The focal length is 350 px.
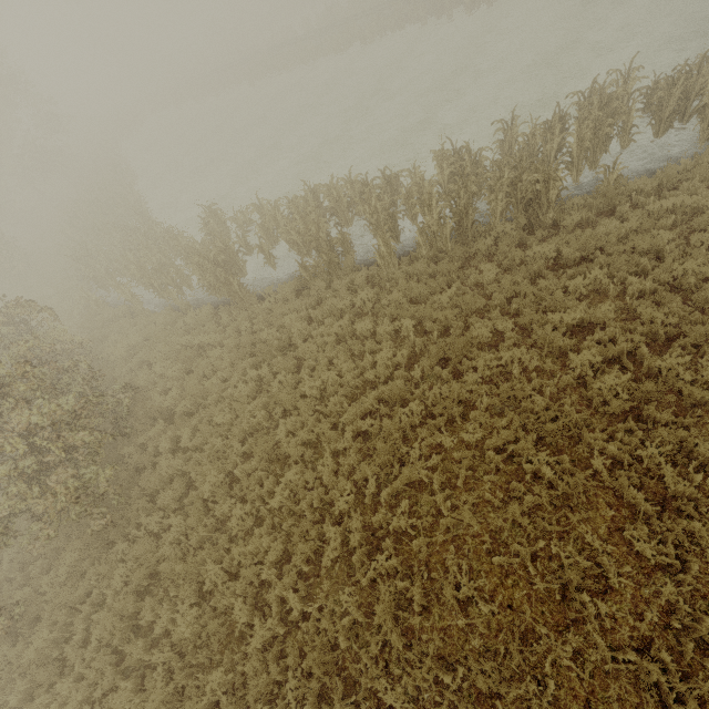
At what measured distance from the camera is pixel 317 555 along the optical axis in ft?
23.0

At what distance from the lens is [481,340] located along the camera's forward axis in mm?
8266

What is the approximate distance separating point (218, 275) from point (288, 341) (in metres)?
4.08

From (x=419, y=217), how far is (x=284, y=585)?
11.6 meters

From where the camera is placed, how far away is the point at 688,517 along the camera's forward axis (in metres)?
5.45

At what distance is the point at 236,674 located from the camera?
20.7ft

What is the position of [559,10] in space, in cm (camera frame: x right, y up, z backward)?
(1125, 1883, -1941)

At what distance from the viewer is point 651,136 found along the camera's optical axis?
36.1 ft

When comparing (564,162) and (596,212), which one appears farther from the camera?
(564,162)

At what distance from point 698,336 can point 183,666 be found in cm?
1148

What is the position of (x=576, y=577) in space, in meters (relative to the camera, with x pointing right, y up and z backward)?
(3.18, -3.20, -5.07)

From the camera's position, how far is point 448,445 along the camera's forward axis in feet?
24.0

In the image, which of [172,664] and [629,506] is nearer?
[629,506]

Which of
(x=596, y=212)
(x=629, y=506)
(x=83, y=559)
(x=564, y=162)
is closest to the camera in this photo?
(x=629, y=506)

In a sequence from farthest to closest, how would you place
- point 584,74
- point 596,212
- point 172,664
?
point 584,74, point 596,212, point 172,664

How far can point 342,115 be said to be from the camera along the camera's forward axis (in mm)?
22219

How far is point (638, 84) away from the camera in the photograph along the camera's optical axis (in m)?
13.1

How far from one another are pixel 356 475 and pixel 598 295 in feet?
22.5

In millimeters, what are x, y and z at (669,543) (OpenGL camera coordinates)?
(4563, -2735, -5133)

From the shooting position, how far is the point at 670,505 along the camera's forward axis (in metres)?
5.61

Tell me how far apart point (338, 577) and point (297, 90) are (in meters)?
34.7
